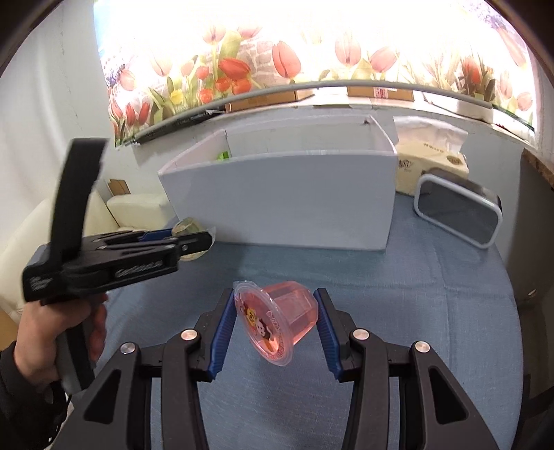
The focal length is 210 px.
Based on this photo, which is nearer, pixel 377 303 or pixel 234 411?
pixel 234 411

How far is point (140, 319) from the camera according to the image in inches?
8.54

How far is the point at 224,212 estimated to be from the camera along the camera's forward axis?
0.26 meters

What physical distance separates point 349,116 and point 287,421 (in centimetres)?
41.1

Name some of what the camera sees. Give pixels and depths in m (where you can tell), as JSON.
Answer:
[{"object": "white-rimmed dark rectangular container", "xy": [457, 214]}, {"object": "blue cloth-covered table", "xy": [398, 311], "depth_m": 0.170}, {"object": "cream tissue pack", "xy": [429, 155], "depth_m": 0.240}]

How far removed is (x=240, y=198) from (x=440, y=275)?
9.72 inches

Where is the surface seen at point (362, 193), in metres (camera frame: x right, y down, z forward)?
(0.086, -0.044, 0.190)

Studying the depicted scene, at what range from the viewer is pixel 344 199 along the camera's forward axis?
201mm

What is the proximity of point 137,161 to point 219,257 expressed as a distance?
0.83 m

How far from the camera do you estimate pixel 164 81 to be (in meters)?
0.44

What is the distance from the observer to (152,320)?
8.46 inches

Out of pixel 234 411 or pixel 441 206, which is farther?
pixel 441 206

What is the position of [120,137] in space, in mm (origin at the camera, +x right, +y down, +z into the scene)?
(-595, -398, 602)

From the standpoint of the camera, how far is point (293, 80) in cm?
38.7

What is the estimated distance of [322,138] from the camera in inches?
13.55

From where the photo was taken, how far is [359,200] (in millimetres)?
196

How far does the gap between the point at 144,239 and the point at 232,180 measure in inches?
4.47

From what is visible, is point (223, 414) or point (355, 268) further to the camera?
point (355, 268)
